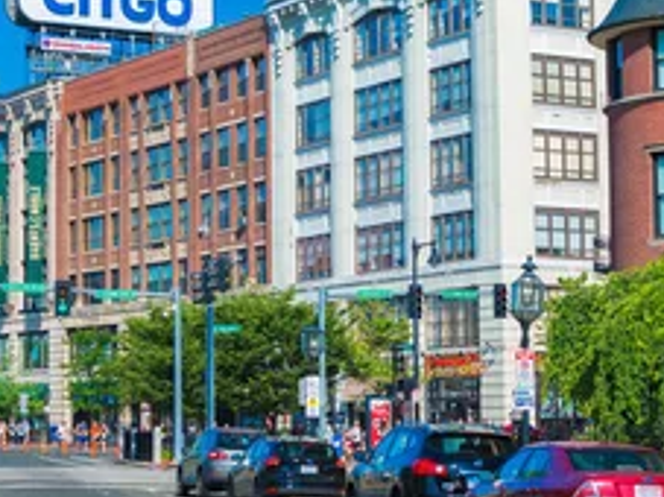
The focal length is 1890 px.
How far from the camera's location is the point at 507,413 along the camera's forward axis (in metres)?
74.7

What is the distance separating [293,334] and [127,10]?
16.4 meters

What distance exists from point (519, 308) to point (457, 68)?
4422cm

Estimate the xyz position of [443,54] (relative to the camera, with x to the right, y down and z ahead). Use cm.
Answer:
(466, -817, 7924)

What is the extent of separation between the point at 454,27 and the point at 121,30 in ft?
50.7

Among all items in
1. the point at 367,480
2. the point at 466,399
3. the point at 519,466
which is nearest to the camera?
the point at 519,466

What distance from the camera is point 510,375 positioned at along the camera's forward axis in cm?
7536

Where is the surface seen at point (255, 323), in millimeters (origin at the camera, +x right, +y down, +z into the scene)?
(-3095, 3062, 78520)

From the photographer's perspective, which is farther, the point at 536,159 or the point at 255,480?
the point at 536,159

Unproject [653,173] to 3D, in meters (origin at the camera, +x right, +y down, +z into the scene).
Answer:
(7.73, -1.79, 45.04)

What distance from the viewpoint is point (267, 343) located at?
78.5 metres

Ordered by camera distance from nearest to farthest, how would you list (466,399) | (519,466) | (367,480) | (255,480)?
(519,466), (367,480), (255,480), (466,399)

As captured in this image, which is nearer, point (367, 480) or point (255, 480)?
point (367, 480)

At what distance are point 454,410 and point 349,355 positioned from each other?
7.10m

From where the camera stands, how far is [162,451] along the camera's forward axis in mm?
78426

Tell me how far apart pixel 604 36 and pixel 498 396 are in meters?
31.0

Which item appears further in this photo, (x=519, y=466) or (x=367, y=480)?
(x=367, y=480)

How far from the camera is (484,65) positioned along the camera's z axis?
76543 mm

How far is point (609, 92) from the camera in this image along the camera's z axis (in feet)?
153

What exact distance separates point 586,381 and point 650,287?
223 cm

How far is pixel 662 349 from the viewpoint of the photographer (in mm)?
33525

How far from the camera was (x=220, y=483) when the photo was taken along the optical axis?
41.0m

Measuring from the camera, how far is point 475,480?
85.6ft
